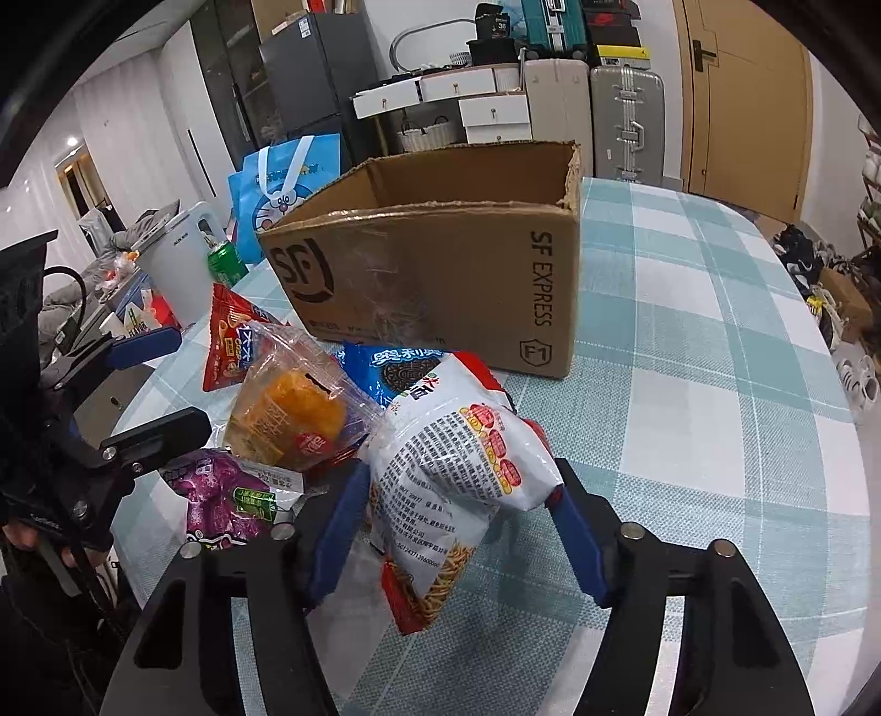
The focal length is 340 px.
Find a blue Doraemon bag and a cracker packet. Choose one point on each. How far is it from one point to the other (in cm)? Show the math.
Blue Doraemon bag: at (276, 177), depth ≈ 50.0 cm
Cracker packet: at (451, 453), depth ≈ 10.2 cm
Difference across the image ≈ 54.6 cm
Depth difference = 50.0 - 10.2 = 39.8 cm
Straight-line distance = √(difference across the image² + depth difference²) = √(54.6² + 39.8²) = 67.6 cm
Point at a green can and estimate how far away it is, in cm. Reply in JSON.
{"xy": [227, 267], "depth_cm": 51.7}
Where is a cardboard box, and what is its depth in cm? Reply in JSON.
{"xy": [454, 247], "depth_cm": 14.7}
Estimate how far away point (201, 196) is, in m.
2.309
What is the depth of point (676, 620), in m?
0.095
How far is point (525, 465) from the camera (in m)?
0.104
